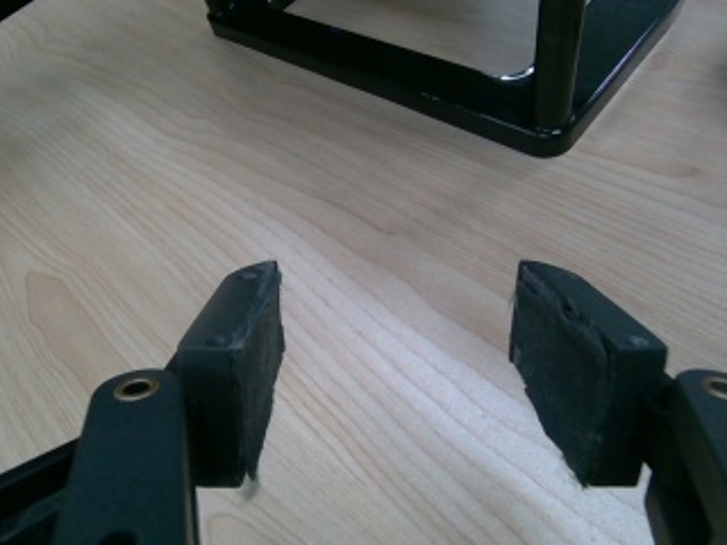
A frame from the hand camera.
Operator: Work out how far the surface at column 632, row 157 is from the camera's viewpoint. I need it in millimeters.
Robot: 214
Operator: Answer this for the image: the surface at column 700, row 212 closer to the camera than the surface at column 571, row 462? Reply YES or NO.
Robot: NO.
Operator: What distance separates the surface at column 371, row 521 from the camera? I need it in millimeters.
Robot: 160
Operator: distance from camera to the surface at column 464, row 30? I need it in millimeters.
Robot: 288
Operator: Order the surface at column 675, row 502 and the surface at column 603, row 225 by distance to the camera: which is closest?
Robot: surface at column 675, row 502
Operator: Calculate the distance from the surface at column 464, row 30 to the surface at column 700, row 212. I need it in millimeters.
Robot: 168
